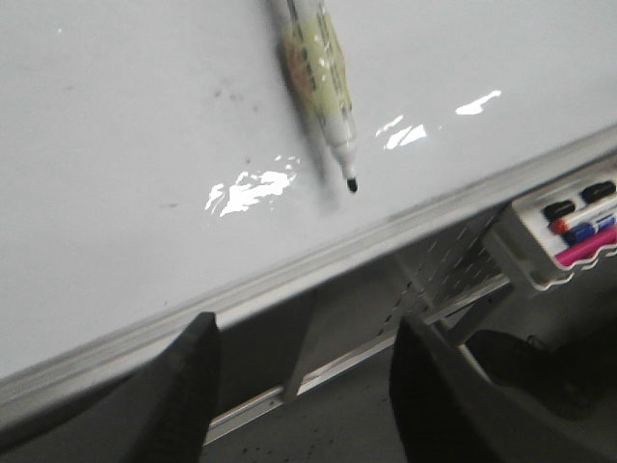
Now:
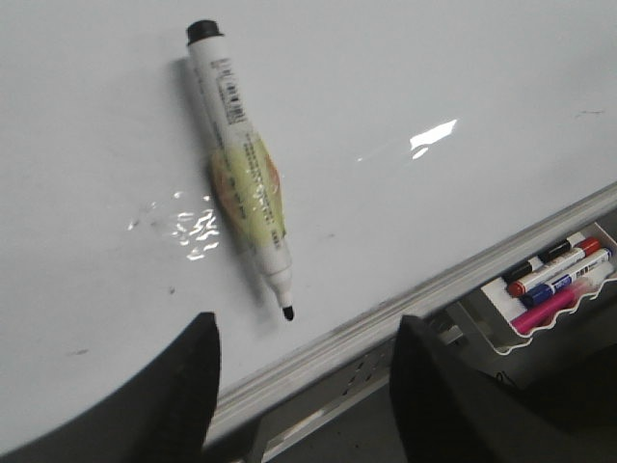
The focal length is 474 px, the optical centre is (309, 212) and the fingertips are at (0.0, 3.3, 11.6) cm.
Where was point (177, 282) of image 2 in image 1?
[253, 153]
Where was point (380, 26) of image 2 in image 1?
out of view
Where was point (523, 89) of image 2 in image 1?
out of view
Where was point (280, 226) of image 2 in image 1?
[347, 98]
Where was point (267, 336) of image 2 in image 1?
[329, 214]
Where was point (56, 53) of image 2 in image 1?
out of view
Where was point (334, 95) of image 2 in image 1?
out of view
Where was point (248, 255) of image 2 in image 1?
[314, 134]
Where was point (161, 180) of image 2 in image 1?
[239, 56]
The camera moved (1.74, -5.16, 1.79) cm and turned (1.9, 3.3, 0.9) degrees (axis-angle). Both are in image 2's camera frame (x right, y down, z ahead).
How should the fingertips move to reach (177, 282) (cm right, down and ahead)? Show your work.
Same point in image 1: (253, 153)
Lens distortion: small
With the camera's turn undone = (253, 153) rotated by (-1.9, -3.3, -0.9) degrees = (225, 170)
Disparity in y = 170 - 282 = -112 px
Pixels from centre = 170 - 212 = -42 px
Depth = (focal length × move down - pixels from centre × move ahead) / disparity = (474 × (-5.16) - (-42) × 1.79) / (-112) = (-2445.84 - (-75.18)) / (-112) = -2370.66 / (-112) = 21.2 cm
Right of the camera = (x - centre x) × depth / focal length = (177 - 309) × 21.2 / 474 = -5.9 cm
Down from the camera = (y - centre y) × depth / focal length = (282 - 212) × 21.2 / 474 = 3.1 cm
From the fingertips = (right, down, depth) - fingertips = (-5.9, 3.1, 21.2) - (0.0, 3.3, 11.6) = (-5.9, -0.2, 9.6) cm
Between the fingers? no
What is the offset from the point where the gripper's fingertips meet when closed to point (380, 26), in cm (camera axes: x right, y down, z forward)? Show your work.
Same point in image 1: out of view, so can't triangulate
Depth by eye ≈ 25.7 cm
Right of the camera = (x - centre x) × depth / focal length = (380 - 309) × 25.7 / 474 = 3.8 cm
Down from the camera = (y - centre y) × depth / focal length = (26 - 212) × 25.7 / 474 = -10.1 cm
From the fingertips = (right, down, depth) - fingertips = (3.8, -10.1, 25.7) - (0.0, 3.3, 11.6) = (3.8, -13.4, 14.1) cm
Between the fingers? no
